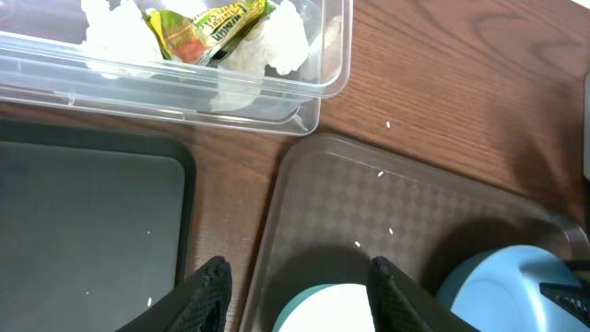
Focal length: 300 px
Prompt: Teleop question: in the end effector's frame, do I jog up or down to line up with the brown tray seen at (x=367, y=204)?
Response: down

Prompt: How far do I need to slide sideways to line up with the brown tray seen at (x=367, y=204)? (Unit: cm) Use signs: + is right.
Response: +7.0

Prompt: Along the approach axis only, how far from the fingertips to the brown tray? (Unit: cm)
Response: 18.0

